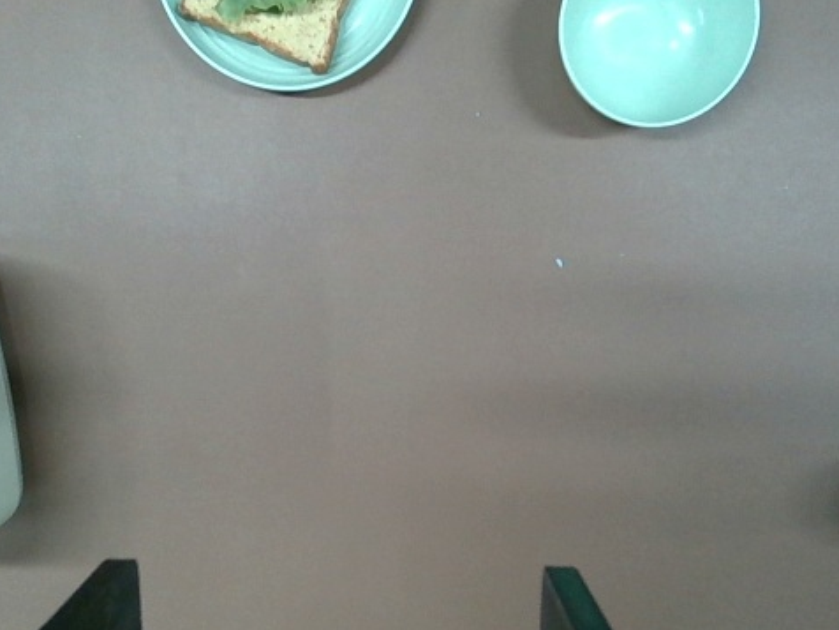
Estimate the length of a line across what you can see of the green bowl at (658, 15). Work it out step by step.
Real size ≈ 13.3 cm
Opposite edges: (559, 22), (758, 22)
Apparent size = 758 - 559 = 199 px
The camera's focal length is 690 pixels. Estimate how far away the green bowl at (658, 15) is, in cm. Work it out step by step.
Depth = focal length · real size / apparent size = 690 · 13.3 / 199 = 46.1 cm
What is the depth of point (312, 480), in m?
0.592
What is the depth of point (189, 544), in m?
0.608
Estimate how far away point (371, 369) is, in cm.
57.0
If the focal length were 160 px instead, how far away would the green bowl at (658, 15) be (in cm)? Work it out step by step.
Depth = focal length · real size / apparent size = 160 · 13.3 / 199 = 10.7 cm
